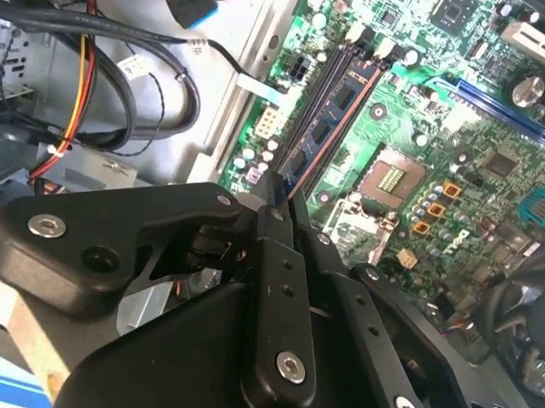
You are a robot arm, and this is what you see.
Input: Work out how far pixel <322, 214> is from the camera's viewpoint. Use centimeters.
Output: 28.7
Input: By what amount is pixel <389, 193> deeper than pixel <121, 74> (centimeters)?
Output: 5.4
Input: Which is the closer of the two, pixel <184, 179> or pixel <91, 265>?
Output: pixel <91, 265>
Input: Please report the distance between the lens and pixel <207, 208>. Use centimeters.
Output: 10.1
Input: Where along the depth axis is pixel <193, 227>, counting from the camera (centimeters)?
Output: 10.0
Input: Checking: how far is pixel <322, 214> from pixel <193, 227> (centimeters)?
Output: 19.7
Input: how far apart pixel <207, 208> and pixel <184, 179>
Use centimeters.
Output: 19.3
